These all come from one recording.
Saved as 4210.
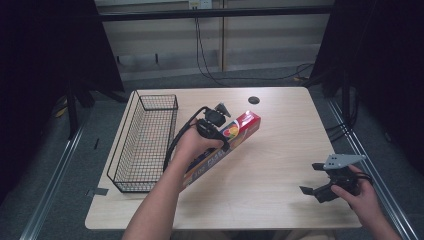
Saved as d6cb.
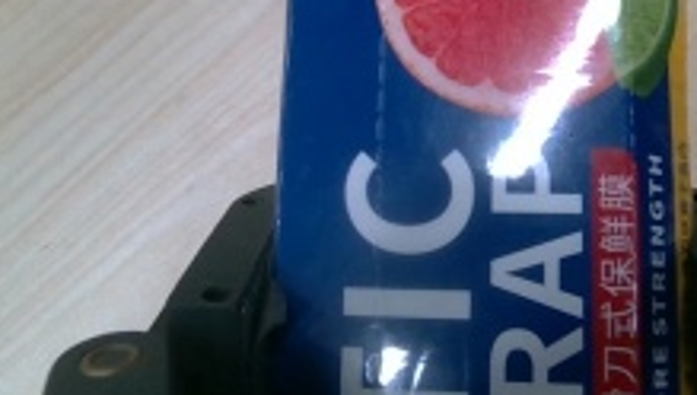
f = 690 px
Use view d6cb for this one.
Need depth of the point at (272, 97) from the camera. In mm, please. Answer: 214
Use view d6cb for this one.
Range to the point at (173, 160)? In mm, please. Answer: 211
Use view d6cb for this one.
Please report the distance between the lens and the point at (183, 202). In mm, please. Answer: 210
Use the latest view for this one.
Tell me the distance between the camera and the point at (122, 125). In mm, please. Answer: 211
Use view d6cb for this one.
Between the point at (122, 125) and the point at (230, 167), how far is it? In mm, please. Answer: 34
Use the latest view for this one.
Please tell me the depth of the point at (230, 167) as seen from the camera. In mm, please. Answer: 211
